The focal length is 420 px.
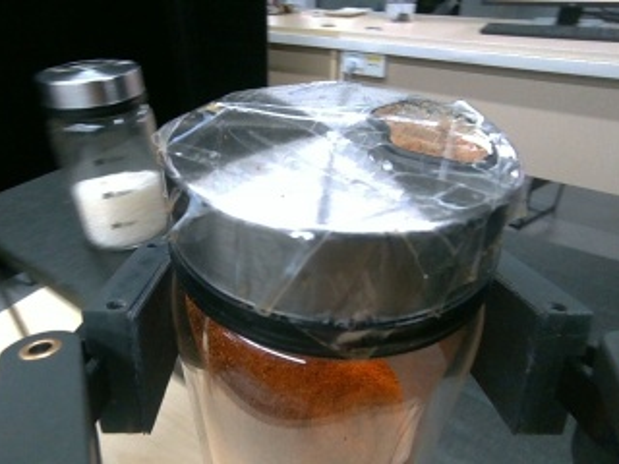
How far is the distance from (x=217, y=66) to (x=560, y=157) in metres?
1.188

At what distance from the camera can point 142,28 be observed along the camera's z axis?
1.111 metres

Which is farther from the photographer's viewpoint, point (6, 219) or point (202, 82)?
point (202, 82)

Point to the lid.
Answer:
(333, 194)

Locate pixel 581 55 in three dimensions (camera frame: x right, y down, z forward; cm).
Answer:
(82.0, -53.7, 133.0)

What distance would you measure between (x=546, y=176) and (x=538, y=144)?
0.402 ft

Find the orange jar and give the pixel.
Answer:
[324, 385]

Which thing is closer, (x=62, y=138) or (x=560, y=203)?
(x=62, y=138)

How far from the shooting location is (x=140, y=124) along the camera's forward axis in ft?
1.150

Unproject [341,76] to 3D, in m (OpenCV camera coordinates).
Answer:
(0.131, -0.654, 1.778)

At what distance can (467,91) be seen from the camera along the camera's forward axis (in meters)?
1.542

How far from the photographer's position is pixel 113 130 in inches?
13.11

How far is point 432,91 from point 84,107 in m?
1.503

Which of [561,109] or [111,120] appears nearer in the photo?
[111,120]

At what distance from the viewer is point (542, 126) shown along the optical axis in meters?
1.461

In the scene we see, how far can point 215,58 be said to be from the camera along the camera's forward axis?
53.33 inches

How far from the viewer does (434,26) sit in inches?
69.31

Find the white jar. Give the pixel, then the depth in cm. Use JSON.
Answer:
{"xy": [105, 145], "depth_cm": 33.4}

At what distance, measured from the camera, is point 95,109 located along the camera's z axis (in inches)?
12.67

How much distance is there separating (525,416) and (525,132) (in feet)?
5.335
